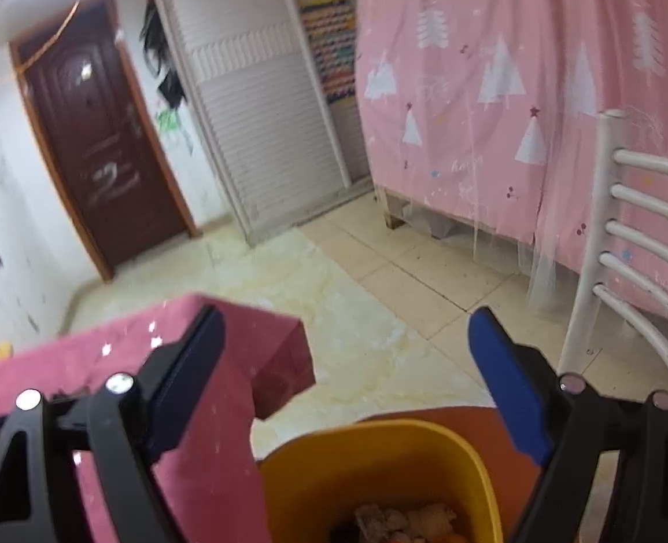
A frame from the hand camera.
Is the point at x=557, y=195 more distant from the camera than 1.1 m?
[A] No [B] Yes
A
how far away is the point at x=317, y=185 from the camera in this shot
[A] 1.43 m [B] 2.22 m
B
Based on this photo, what's the distance between the point at x=184, y=191 and the point at x=644, y=325?
[A] 5.49 m [B] 3.85 m [C] 2.71 m [D] 1.90 m
C
Between the point at x=425, y=295 and the point at x=644, y=325, which is further from where the shot was taken?
[A] the point at x=644, y=325 [B] the point at x=425, y=295
B
How far apart, point to point, are the point at x=456, y=510 and the point at x=317, y=185?
[A] 2.08 m [B] 18.78 m [C] 4.33 m [D] 9.01 m
A
